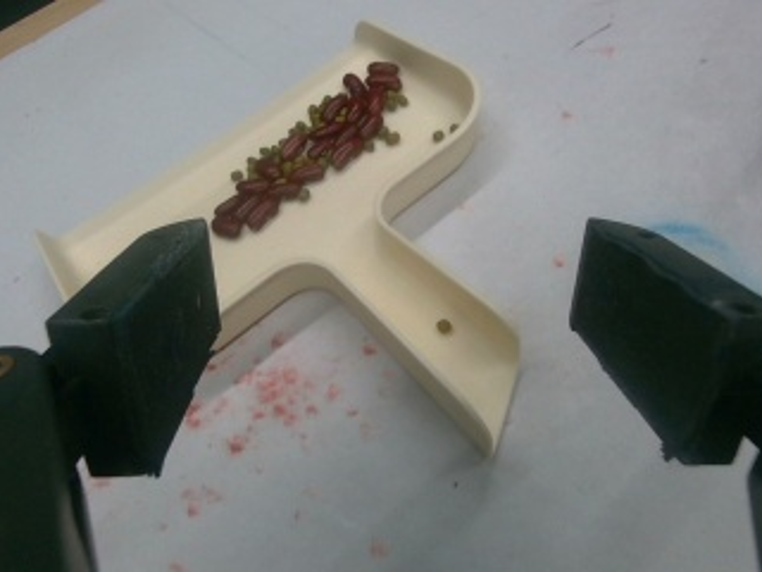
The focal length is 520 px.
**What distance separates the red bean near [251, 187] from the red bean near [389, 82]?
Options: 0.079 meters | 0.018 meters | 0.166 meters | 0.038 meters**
0.079 meters

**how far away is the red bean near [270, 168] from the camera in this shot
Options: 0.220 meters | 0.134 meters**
0.220 meters

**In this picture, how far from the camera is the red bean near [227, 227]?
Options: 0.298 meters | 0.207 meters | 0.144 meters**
0.207 meters

